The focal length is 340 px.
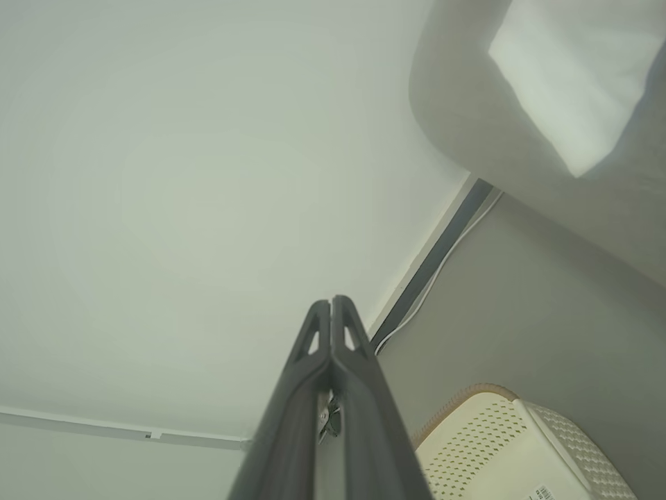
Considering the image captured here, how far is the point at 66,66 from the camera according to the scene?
52.0 centimetres

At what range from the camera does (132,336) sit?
0.771 meters

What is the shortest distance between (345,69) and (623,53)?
0.512 meters

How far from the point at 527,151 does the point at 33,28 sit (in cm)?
66.8

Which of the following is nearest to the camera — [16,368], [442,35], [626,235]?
[626,235]

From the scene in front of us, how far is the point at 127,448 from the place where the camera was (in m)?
0.842

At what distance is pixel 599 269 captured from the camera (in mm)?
507

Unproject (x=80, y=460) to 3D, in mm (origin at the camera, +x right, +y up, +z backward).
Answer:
(-622, -517, -771)

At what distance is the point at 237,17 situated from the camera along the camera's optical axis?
54.0cm

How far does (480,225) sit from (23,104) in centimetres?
86.8

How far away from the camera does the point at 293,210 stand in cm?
70.9

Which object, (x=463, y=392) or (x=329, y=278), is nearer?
(x=463, y=392)

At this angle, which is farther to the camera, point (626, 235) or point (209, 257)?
point (209, 257)

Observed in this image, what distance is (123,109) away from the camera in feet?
1.848

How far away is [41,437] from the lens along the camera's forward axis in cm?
77.1

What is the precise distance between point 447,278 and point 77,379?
932 millimetres

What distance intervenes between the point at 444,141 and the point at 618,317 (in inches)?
13.53

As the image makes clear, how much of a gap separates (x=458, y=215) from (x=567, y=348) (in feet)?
1.230

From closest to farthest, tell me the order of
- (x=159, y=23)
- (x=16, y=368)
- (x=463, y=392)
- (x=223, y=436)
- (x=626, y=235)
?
(x=626, y=235)
(x=463, y=392)
(x=159, y=23)
(x=16, y=368)
(x=223, y=436)

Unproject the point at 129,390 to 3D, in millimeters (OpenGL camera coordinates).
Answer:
(-530, -364, -844)

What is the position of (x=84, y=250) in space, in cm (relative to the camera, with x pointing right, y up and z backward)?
(-48.8, 0.0, -65.6)

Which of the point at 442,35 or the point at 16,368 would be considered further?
the point at 16,368

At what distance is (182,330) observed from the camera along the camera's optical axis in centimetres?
79.3
